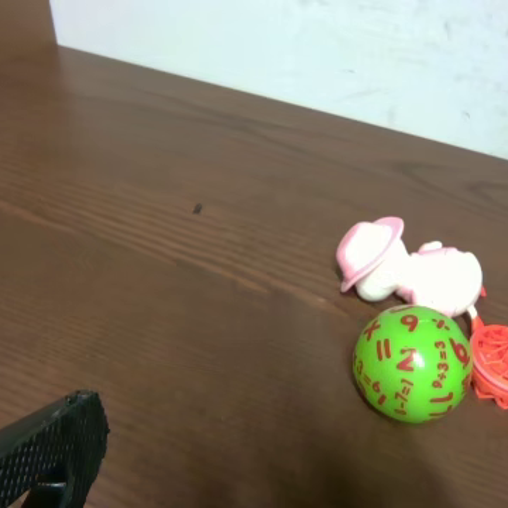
the green numbered ball @ x=414, y=350 measured width = 6.1 centimeters.
more remote of the green numbered ball @ x=414, y=350 and the soft pink toy @ x=432, y=277 = The soft pink toy.
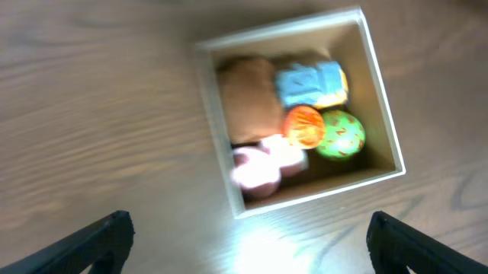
the brown plush @ x=253, y=109 measured width = 6.5 centimeters.
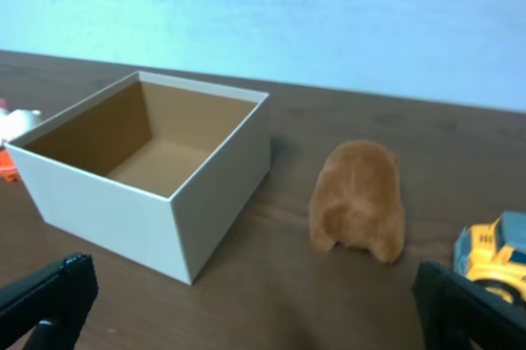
the box @ x=142, y=165 measured width = 21.3 centimeters.
